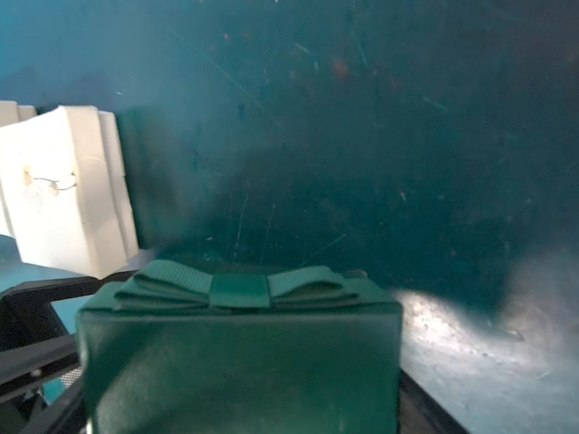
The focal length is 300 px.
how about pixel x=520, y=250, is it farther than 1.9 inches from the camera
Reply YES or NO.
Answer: YES
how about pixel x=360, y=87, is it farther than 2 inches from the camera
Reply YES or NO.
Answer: YES
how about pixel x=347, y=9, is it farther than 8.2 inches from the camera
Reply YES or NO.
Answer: NO
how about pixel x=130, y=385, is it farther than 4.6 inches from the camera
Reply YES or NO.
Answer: NO
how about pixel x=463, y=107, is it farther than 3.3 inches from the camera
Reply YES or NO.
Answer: YES
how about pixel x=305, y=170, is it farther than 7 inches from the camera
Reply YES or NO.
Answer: NO
